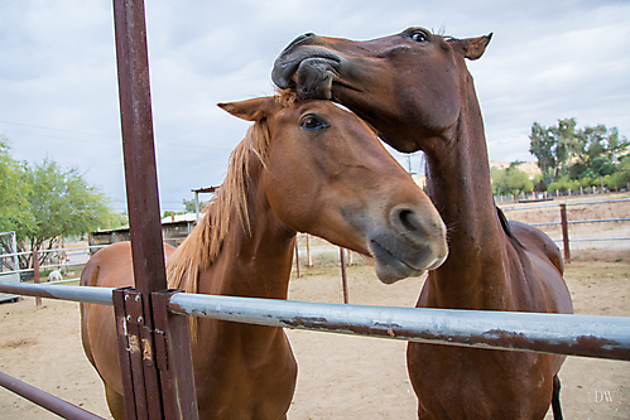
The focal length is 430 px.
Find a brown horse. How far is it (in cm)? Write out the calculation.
Location: (462, 198)
Endpoints: (379, 39), (530, 418)
Apparent size = sqrt((530 - 379)^2 + (418 - 39)^2) = 408 px
True size: about 127.4 cm
Depth = focal length * true size / apparent size = 430 * 127.4 / 408 = 134.3 cm
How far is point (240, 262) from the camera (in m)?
1.511
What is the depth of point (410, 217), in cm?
110.0
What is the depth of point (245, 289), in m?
1.498
